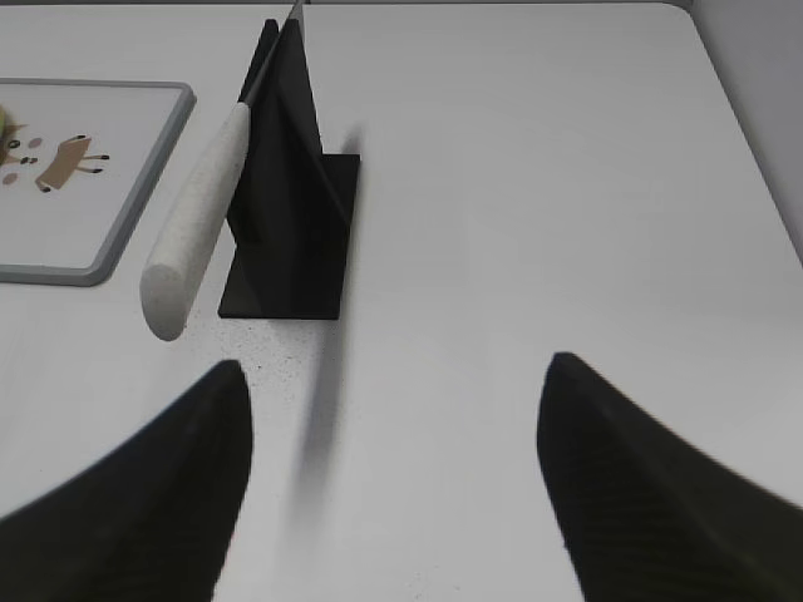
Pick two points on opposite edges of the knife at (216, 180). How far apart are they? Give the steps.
Physical size ≈ 2.0 cm
Opposite edges: (192, 171), (235, 187)
Size in the image = √((235 − 192)² + (187 − 171)²) = 46 px
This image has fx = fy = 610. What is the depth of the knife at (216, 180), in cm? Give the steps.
Depth = focal length × physical size / size in the image = 610 × 2.0 / 46 = 26.5 cm
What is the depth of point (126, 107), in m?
0.530
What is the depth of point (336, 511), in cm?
31.8
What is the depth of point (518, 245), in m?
0.424
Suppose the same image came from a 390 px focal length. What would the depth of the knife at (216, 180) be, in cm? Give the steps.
Depth = focal length × physical size / size in the image = 390 × 2.0 / 46 = 17.0 cm
